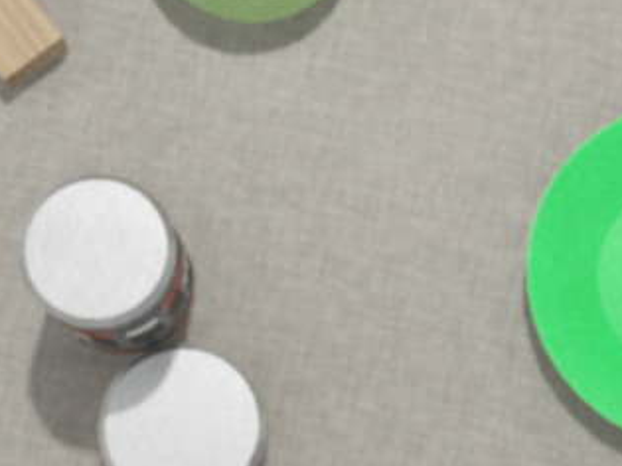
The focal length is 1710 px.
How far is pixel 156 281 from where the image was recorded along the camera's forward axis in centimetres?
80.7

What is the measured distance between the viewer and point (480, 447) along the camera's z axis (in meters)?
0.90

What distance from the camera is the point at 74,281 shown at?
80.8cm

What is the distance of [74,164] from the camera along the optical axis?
3.058 feet
